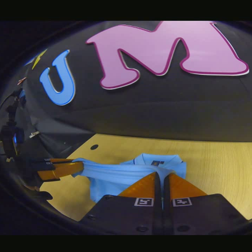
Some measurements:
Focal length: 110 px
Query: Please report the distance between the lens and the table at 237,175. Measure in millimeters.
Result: 144 millimetres.
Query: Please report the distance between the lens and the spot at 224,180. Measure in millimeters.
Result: 166 millimetres.
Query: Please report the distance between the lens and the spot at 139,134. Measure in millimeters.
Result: 516 millimetres.
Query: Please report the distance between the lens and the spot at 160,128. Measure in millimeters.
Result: 403 millimetres.
